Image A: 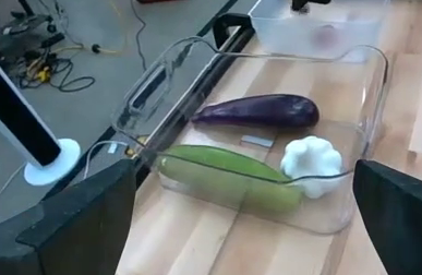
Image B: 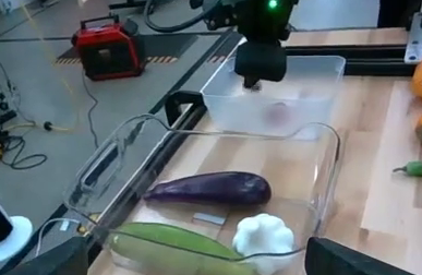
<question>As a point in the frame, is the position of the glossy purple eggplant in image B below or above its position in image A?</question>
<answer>below</answer>
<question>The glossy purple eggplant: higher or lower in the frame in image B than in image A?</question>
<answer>lower</answer>
